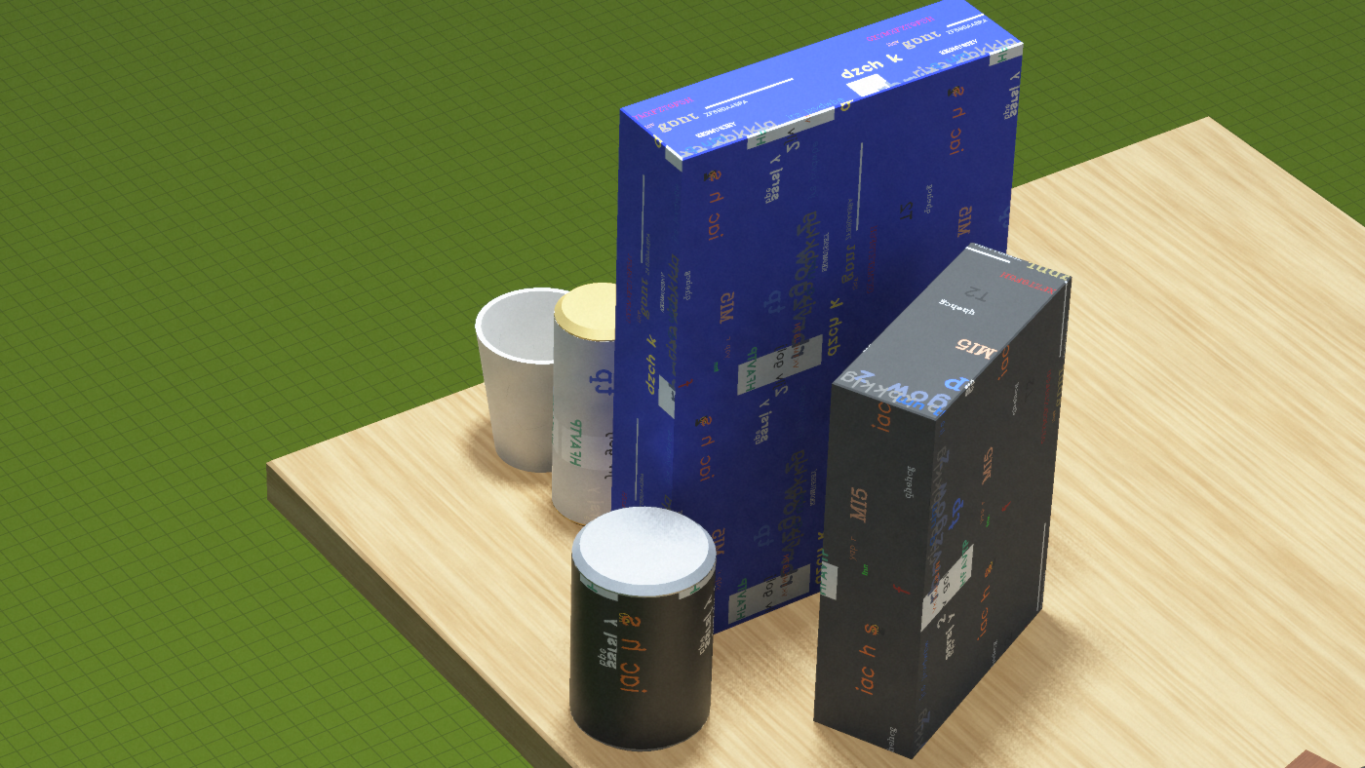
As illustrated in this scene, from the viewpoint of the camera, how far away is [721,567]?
8.181ft

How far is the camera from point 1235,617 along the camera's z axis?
2.543 metres

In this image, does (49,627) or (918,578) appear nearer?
(918,578)

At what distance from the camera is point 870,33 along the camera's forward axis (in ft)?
7.950

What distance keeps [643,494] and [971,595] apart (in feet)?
0.594

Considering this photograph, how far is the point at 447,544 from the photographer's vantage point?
2.577 metres

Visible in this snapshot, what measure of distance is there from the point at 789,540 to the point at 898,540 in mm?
158

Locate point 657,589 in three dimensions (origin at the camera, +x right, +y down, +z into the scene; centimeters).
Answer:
(-1.3, 10.4, 237.4)

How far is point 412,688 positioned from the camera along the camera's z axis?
13.008 feet

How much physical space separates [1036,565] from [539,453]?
29.7 centimetres

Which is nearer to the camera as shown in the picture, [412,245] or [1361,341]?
[1361,341]

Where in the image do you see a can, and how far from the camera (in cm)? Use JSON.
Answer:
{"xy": [642, 628], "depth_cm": 238.5}

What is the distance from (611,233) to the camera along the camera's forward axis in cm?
453.7

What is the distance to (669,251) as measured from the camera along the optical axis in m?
2.362

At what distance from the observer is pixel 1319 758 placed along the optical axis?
7.647 feet

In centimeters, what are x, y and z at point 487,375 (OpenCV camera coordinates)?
(-10.8, -0.5, 260.6)

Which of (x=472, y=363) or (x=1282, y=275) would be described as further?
(x=472, y=363)

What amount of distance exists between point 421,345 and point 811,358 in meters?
1.950
